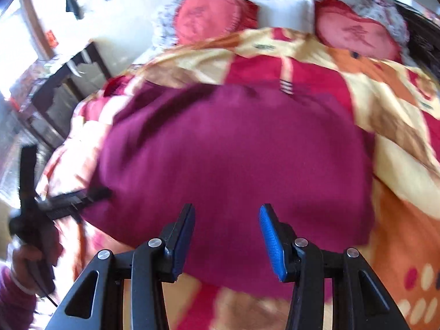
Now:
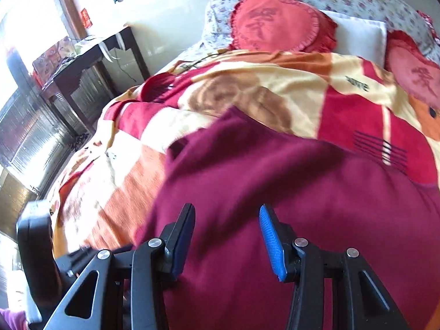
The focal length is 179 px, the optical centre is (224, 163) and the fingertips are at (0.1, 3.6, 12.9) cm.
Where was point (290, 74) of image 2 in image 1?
[201, 54]
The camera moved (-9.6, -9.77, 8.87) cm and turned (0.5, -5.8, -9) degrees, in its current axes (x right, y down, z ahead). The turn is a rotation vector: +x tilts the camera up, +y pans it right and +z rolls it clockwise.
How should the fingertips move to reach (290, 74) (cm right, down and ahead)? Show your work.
Same point in image 1: (201, 54)
Lens distortion: too large to triangulate
Estimated depth ≈ 27.5 cm
Right of the camera ≈ 11.7 cm
Down from the camera ≈ -15.8 cm
Offset = (right, down, depth) - fingertips = (11.7, -15.8, 27.5) - (0.1, 3.6, 12.9) = (11.6, -19.4, 14.6) cm
Would closing now pinch that exact spot? no
